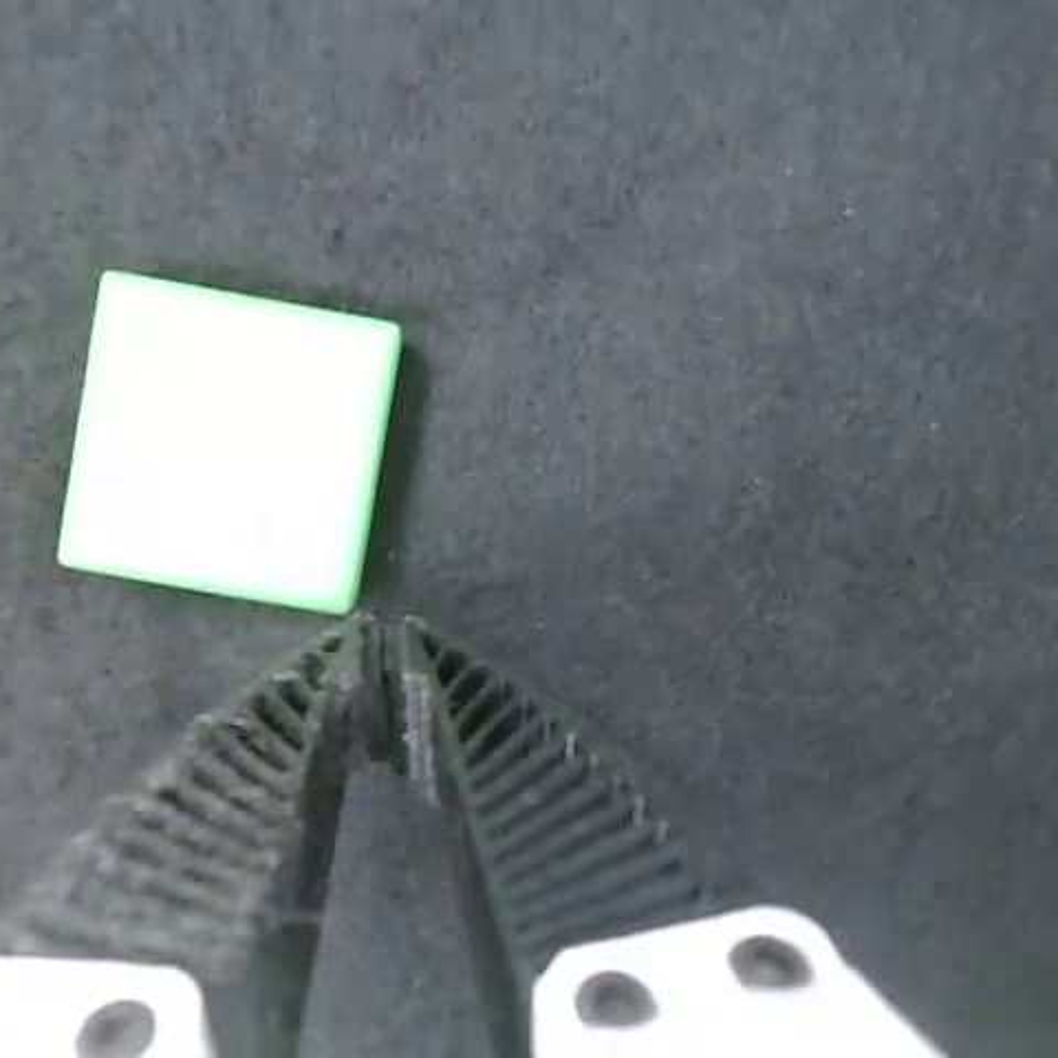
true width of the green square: 1.4 inches
